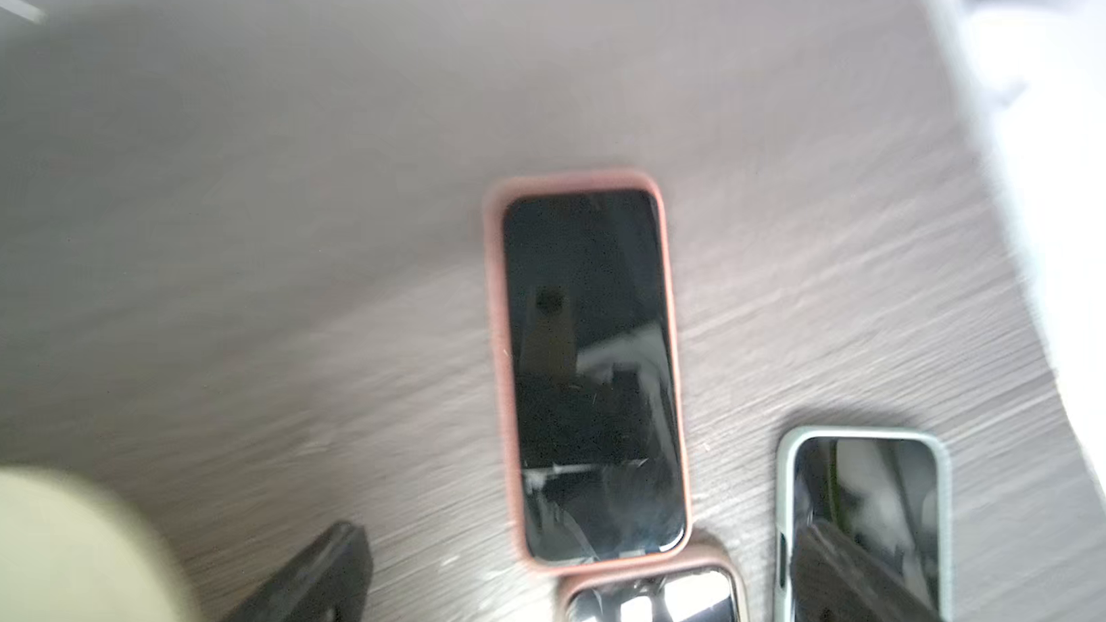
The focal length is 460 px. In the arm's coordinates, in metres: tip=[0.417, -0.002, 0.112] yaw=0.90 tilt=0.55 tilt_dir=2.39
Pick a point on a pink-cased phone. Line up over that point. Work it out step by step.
Pink-cased phone: at (587, 365)
Going straight down, the gripper lands at: (589, 432)
Offset right in the image: about -0.001 m
Offset up in the image: about 0.026 m
Image right, in the arm's axes = (cos(yaw), sin(yaw)) = (cos(0.90), sin(0.90)) = (0.622, 0.783)
Image up, in the arm's axes = (-sin(yaw), cos(yaw)) = (-0.783, 0.622)
Move = offset right * image right + offset up * image up = -0.001 * (0.622, 0.783) + 0.026 * (-0.783, 0.622) = (-0.021, 0.015) m
New position = tip + move = (0.417, -0.002) + (-0.021, 0.015) = (0.396, 0.013) m
Distance to move = sqrt((-0.021)^2 + 0.015^2) = 0.026 m
Lined up before the move (within 0.02 m)? 0.026 >= 0.02, so no
